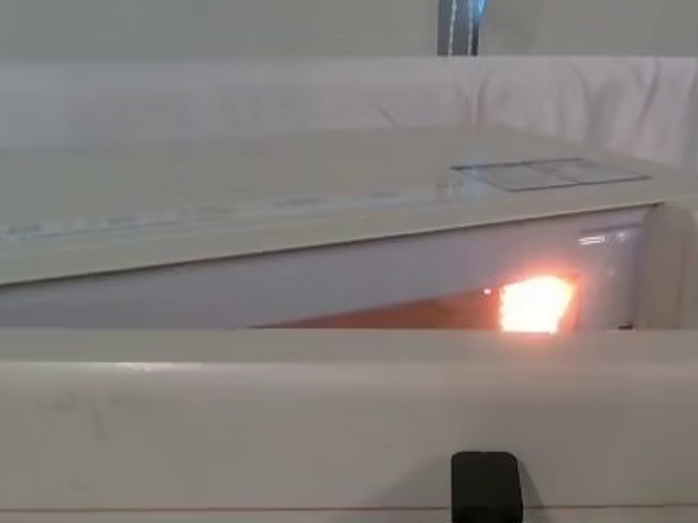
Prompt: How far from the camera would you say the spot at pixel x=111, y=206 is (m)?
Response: 0.324

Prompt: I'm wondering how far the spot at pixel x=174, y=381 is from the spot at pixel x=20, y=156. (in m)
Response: 0.353

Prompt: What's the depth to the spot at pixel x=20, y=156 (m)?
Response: 0.473

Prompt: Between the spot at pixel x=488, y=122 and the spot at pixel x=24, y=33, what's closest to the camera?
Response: spot at pixel x=488, y=122

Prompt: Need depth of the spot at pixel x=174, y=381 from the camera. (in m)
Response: 0.177

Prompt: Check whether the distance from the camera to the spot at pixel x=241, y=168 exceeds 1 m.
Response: no

